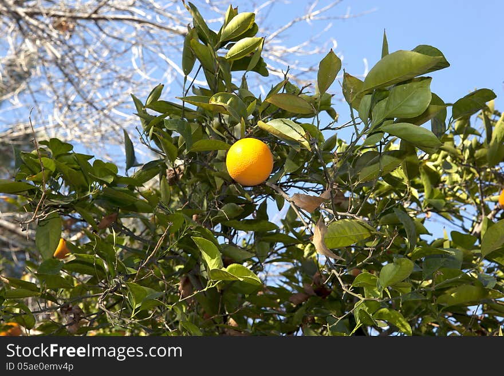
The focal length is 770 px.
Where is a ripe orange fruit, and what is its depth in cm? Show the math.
Pixel: (249, 161)
Edges: (236, 142), (262, 181)
Size in the image = sqrt((262 - 236)^2 + (181 - 142)^2) = 47 px
True size: about 7.7 cm
Depth = focal length * true size / size in the image = 770 * 7.7 / 47 = 126.1 cm
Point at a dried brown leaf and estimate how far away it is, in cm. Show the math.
Pixel: (321, 241)
Edges: (317, 222), (331, 258)
Size in the image = sqrt((331 - 317)^2 + (258 - 222)^2) = 39 px
True size: about 5.7 cm
Depth = focal length * true size / size in the image = 770 * 5.7 / 39 = 112.5 cm
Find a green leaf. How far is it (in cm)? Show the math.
Pixel: (398, 68)
Edges: (364, 80), (440, 57)
Size in the image = sqrt((440 - 364)^2 + (80 - 57)^2) = 79 px
True size: about 11.6 cm
Depth = focal length * true size / size in the image = 770 * 11.6 / 79 = 113.1 cm
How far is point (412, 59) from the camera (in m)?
1.109
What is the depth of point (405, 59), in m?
1.113
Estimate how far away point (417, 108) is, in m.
1.130
